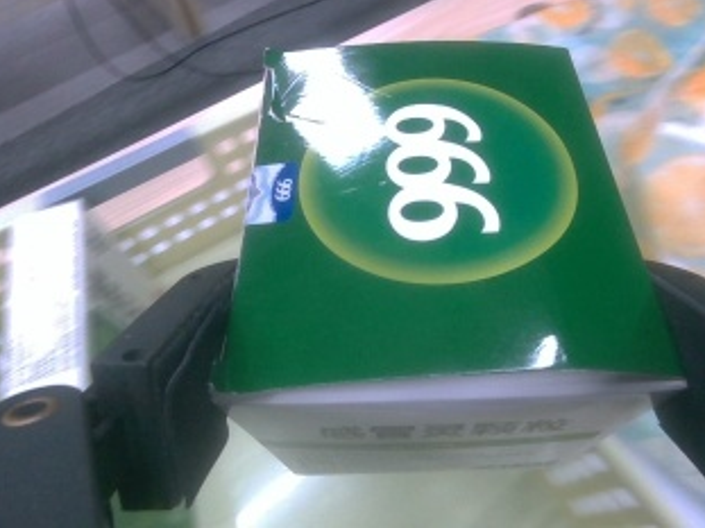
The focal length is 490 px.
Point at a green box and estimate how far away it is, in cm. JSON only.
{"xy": [449, 341], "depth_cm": 7.1}
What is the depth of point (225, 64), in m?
1.35
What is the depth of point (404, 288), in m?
0.07
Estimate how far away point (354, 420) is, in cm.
7.6
